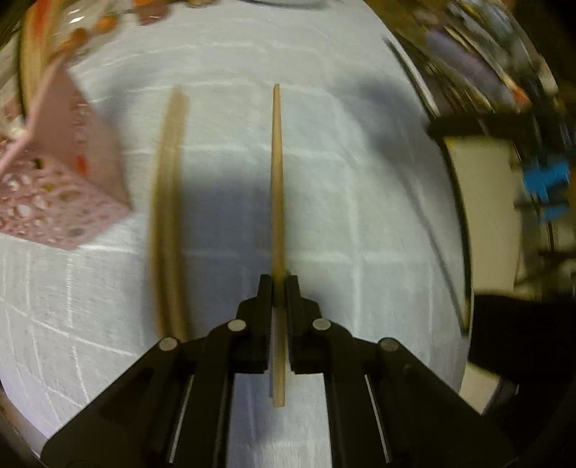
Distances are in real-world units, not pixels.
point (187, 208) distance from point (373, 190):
5.3 in.
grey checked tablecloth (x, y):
(360, 179)
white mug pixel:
No white mug in view.
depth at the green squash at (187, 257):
No green squash in this image.
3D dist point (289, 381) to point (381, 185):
6.2 in.
